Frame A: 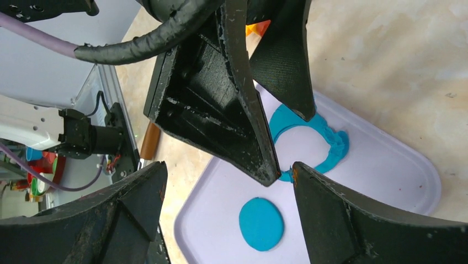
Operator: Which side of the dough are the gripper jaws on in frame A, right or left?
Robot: left
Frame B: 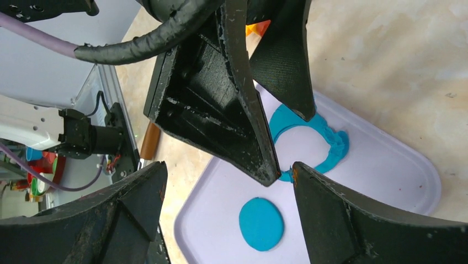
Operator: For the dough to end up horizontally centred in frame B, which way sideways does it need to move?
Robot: left
